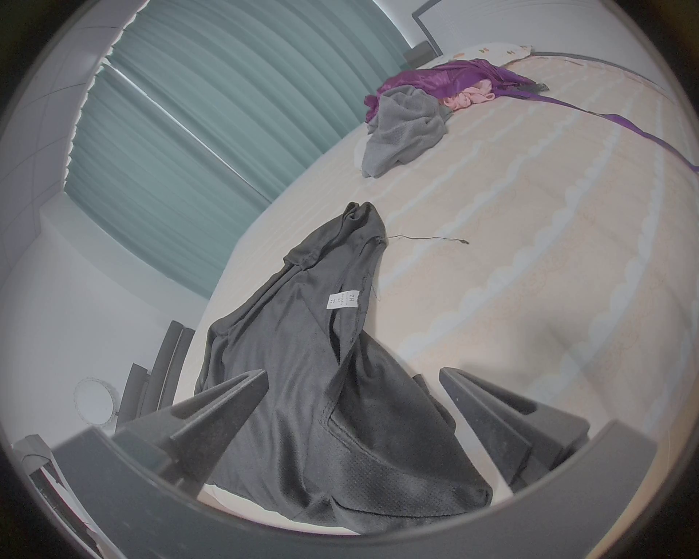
depth check: the spot at pixel column 311, row 108 vs the spot at pixel column 467, row 178, which is farther The spot at pixel column 311, row 108.
depth check: the spot at pixel column 254, row 435 vs the spot at pixel column 210, row 234, which is farther The spot at pixel column 210, row 234.
depth check: the spot at pixel column 244, row 400 vs the spot at pixel column 436, row 213, which is farther The spot at pixel column 436, row 213.
How far apart, point to point, are the spot at pixel column 467, row 178 and the spot at pixel column 436, row 213? Roughly is fine. 7 centimeters.
Guess how far the spot at pixel column 360, row 325 is from the lens. Roughly is fine. 17 centimeters.
How far off is the spot at pixel column 210, row 234 from the spot at pixel column 311, row 108? Roughly is fine. 144 centimeters.
